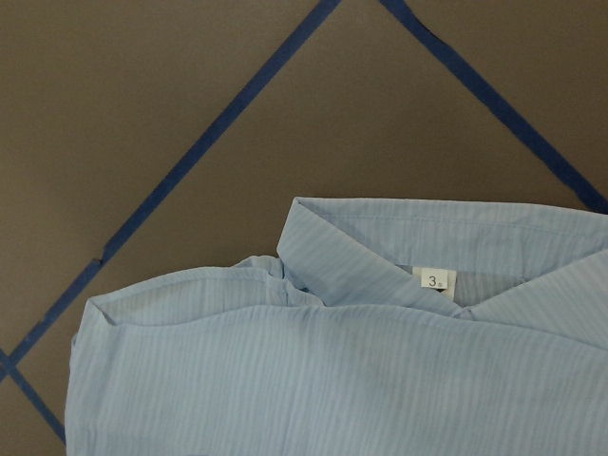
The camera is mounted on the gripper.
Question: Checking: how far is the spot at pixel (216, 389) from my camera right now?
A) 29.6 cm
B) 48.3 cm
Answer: A

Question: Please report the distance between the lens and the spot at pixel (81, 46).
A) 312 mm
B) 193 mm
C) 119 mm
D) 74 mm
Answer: A

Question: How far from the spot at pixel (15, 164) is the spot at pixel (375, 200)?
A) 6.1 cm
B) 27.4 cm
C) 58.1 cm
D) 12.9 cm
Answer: B

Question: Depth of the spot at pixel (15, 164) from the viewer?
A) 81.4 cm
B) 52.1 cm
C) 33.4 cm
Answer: C

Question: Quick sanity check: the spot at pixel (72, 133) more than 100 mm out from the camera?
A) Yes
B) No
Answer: A

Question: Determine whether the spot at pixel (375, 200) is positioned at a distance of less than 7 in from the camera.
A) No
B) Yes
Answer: A

